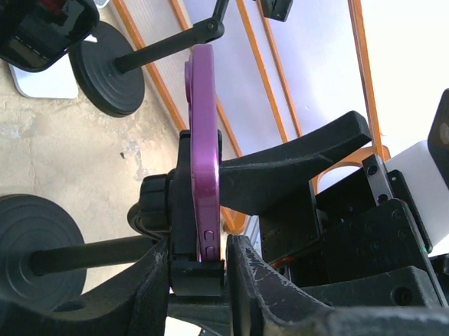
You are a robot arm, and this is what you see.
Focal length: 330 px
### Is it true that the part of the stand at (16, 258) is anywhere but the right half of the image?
yes

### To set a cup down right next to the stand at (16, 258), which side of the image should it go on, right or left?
left

